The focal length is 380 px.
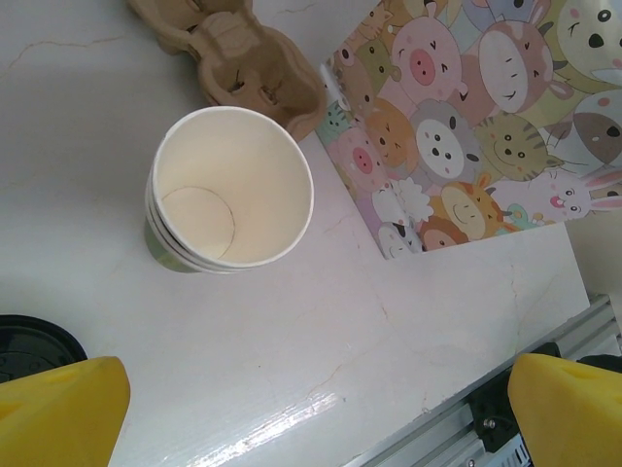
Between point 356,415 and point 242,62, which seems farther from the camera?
point 356,415

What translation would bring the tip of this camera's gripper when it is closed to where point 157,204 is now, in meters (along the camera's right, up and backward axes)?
(-0.073, 0.048, -0.084)

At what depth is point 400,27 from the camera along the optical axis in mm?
283

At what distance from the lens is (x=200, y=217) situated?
0.294 m

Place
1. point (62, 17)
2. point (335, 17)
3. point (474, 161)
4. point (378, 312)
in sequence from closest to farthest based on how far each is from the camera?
point (474, 161) < point (62, 17) < point (378, 312) < point (335, 17)

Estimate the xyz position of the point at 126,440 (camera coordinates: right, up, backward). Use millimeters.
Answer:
(-133, -148, -271)

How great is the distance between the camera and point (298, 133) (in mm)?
337

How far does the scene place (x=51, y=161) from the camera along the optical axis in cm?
28.3

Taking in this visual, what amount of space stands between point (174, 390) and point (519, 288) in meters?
0.474

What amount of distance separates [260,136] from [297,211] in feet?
0.163

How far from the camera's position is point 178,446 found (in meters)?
0.287

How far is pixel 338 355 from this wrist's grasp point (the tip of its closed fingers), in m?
0.293

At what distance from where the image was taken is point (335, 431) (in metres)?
0.355

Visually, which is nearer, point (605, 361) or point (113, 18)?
point (113, 18)

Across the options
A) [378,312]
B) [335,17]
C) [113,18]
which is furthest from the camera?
[335,17]

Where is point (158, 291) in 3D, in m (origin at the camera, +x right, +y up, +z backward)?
(-0.121, -0.046, -0.303)

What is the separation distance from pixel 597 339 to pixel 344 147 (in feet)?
1.835

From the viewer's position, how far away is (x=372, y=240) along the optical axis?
422mm

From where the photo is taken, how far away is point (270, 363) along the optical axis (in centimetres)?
33.7

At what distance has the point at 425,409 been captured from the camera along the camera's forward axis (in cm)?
41.2

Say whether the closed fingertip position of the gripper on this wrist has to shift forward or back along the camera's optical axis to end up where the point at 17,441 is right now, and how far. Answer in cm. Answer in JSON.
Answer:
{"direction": "back", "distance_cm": 3.2}

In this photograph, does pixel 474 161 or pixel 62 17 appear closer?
pixel 474 161

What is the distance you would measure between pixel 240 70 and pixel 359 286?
0.788 feet

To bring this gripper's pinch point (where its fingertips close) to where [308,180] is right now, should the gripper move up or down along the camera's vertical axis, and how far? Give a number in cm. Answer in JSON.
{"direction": "up", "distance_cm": 6.5}

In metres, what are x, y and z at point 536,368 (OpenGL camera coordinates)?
(0.050, -0.030, -0.083)

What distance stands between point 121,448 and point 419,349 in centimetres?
30.0

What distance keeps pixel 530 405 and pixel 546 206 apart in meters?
0.208
